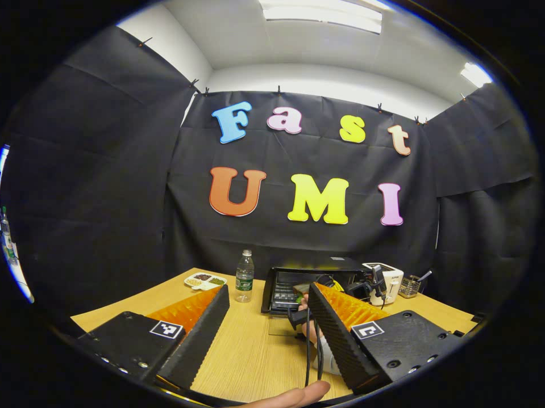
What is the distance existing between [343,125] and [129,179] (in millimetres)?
1270

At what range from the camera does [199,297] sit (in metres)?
0.108

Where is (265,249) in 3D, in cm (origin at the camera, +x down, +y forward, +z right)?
(26.6, 89.7, -3.5)

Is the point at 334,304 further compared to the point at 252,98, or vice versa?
the point at 252,98

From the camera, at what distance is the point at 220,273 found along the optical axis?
873mm

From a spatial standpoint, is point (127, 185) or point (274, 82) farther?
point (274, 82)

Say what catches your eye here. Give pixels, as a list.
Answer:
- worktop (251, 363)

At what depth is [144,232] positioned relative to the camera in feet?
2.377

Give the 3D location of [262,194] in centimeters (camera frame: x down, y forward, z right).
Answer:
(-5.4, 95.0, -5.3)

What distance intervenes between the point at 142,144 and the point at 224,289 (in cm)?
91.3

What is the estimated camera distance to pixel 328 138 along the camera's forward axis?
1.014 m

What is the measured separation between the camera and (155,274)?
758 millimetres

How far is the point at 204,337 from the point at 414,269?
3.969 feet

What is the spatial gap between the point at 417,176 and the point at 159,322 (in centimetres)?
130.7

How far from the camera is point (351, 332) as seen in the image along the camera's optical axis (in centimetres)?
6.2

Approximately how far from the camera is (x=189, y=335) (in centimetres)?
6.1

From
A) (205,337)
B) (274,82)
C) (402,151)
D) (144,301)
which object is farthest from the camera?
(274,82)

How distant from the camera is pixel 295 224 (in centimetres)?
92.2
